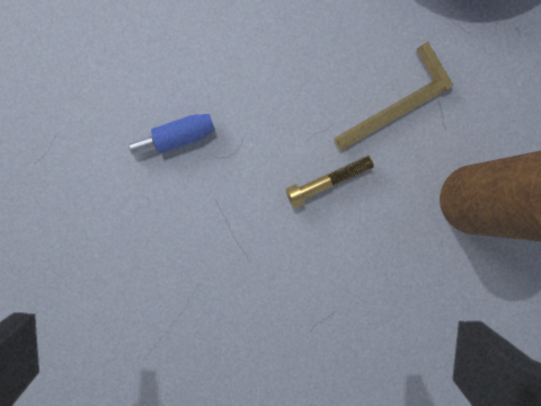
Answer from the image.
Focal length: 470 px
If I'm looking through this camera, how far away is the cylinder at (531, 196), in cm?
It's roughly 13.9cm from the lens.

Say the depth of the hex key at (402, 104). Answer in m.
The camera is 0.197m from the hex key at (402, 104).

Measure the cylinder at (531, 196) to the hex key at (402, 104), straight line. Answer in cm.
Looks like 7.2cm.

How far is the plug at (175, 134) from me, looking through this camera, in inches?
Its depth is about 7.3in.

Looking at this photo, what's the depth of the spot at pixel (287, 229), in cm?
Looks like 19.8cm.

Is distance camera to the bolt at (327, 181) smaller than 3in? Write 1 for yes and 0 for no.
0

